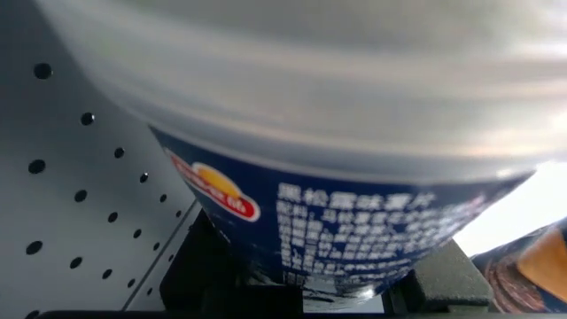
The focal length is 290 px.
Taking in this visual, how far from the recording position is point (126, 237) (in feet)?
0.534

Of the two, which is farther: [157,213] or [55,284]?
[157,213]

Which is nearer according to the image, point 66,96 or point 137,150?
point 66,96

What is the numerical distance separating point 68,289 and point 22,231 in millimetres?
46

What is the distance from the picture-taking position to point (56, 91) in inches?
4.12

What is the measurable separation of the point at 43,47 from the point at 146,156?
2.71 inches

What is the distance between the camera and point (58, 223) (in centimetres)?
12.3

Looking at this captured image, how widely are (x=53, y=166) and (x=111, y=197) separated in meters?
0.035

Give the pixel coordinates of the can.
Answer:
(355, 221)

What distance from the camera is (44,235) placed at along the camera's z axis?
0.391ft

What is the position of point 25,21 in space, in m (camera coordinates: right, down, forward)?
(-0.080, -0.044, 0.091)

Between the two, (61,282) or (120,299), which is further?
(120,299)

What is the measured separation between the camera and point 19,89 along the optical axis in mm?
94

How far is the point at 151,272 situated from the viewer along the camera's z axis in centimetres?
19.7

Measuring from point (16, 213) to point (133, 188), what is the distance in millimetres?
52

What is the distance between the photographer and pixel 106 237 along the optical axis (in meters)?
0.149

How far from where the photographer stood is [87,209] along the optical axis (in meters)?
0.133

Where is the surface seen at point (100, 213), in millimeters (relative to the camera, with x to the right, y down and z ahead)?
(-89, 25, 141)
